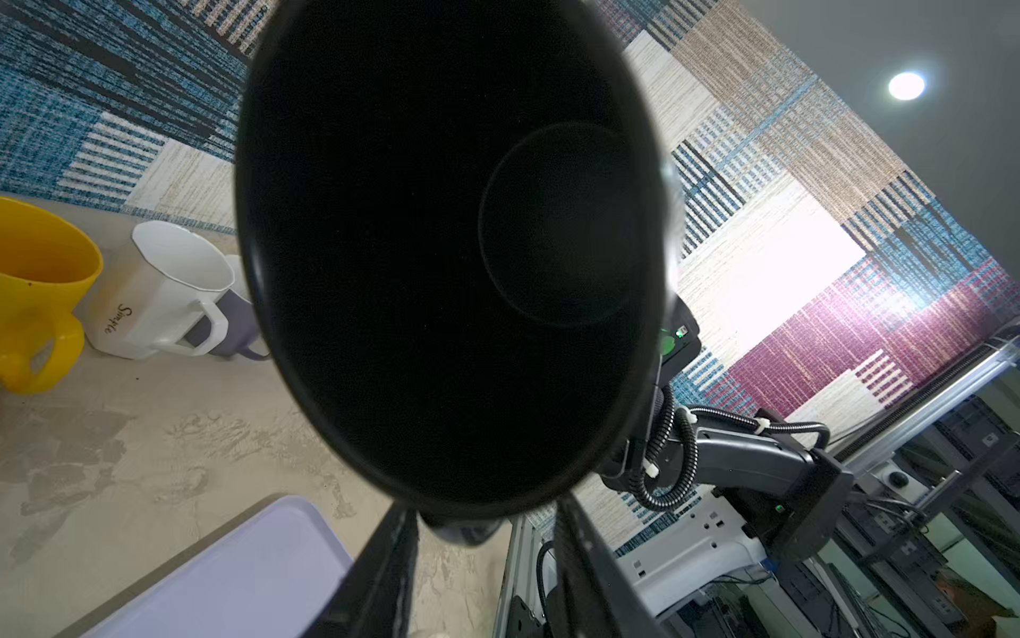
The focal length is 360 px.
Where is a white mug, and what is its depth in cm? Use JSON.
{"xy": [161, 280], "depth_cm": 30.6}
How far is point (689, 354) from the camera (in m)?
0.274
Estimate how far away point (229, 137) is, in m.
0.530
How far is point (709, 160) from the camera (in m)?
0.679
